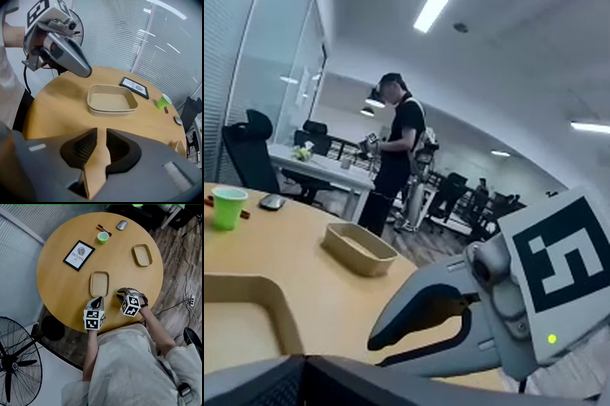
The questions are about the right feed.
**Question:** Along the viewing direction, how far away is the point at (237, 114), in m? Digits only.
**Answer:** 1.163

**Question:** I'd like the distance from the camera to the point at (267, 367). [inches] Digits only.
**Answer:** 2.6

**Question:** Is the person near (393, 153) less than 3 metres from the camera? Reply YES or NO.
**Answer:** YES.

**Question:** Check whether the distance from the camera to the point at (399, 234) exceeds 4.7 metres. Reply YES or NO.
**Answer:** NO.

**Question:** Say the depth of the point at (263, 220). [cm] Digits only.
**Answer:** 45.9

